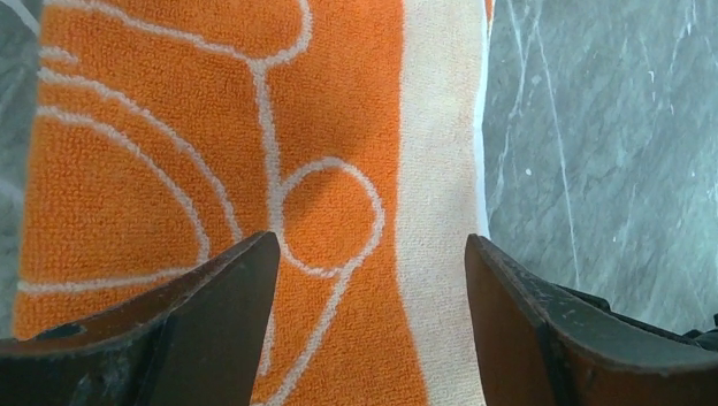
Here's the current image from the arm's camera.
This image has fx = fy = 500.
(1) the depth at the surface at x=323, y=64, in mm? Reply in plain English.
Solution: Roughly 180 mm.
(2) How much distance lies between the surface at x=452, y=396 and the surface at x=445, y=122, point to point, in mm? Reply in plain English.
Solution: Just about 117 mm.
(3) How far into the scene is the surface at x=419, y=96, counting from the camera, in mm? Reply in plain English.
Solution: Estimated at 205 mm.
